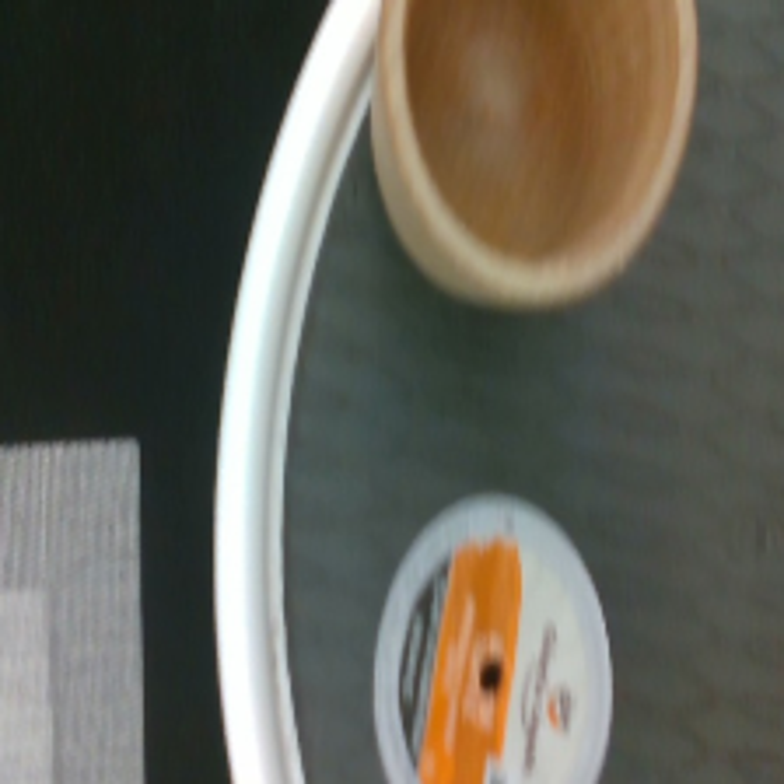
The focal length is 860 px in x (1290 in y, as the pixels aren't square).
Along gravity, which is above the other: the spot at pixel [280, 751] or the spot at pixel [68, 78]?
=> It's the spot at pixel [280, 751].
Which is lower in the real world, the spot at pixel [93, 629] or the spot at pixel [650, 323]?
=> It's the spot at pixel [93, 629].
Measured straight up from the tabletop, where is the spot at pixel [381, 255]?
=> Its height is 176 mm.
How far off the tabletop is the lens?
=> It's 403 mm up.
